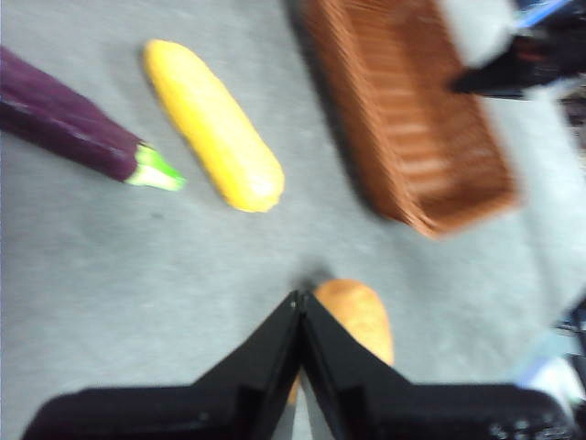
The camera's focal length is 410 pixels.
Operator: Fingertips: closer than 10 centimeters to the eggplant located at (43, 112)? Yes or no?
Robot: no
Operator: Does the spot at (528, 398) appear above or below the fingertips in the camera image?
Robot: below
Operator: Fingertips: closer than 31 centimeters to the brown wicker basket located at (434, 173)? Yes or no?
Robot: no
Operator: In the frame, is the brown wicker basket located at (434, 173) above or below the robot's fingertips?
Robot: above
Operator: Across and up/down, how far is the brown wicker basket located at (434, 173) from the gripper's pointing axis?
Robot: right by 15.5 centimeters; down by 4.6 centimeters
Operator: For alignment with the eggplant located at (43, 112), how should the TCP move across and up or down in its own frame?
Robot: left by 13.7 centimeters; up by 4.8 centimeters
